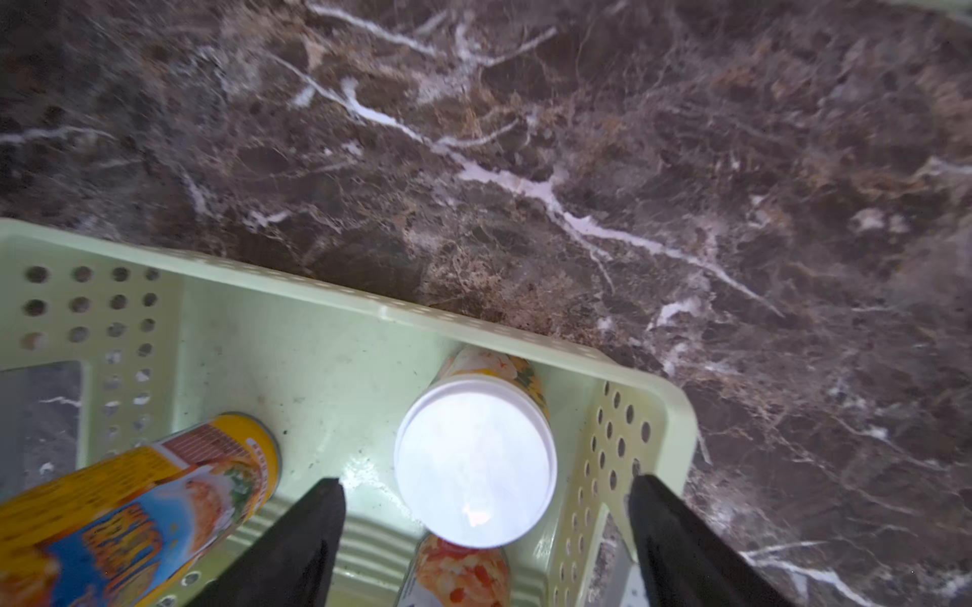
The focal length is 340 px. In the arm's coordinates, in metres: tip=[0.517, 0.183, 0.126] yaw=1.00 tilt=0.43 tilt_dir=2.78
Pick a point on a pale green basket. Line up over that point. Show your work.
Pale green basket: pixel (220, 336)
Spot straight below the gripper: (493, 439)
Offset right in the image ≈ -0.185 m
Offset up in the image ≈ 0.024 m
Image right, in the arm's axes = (cos(yaw), sin(yaw)) = (cos(1.00), sin(1.00)) = (0.540, 0.841)
Image up, in the arm's axes = (-sin(yaw), cos(yaw)) = (-0.841, 0.540)
Move = offset right × image right + offset up × image up = -0.185 × (0.540, 0.841) + 0.024 × (-0.841, 0.540) = (-0.120, -0.143) m
New position = tip + move = (0.517, 0.183) + (-0.120, -0.143) = (0.397, 0.040) m
Length of the move = √((-0.120)² + (-0.143)²) = 0.187 m
Lined up before moving (within 0.02 m)? 0.187 ≥ 0.02, so no
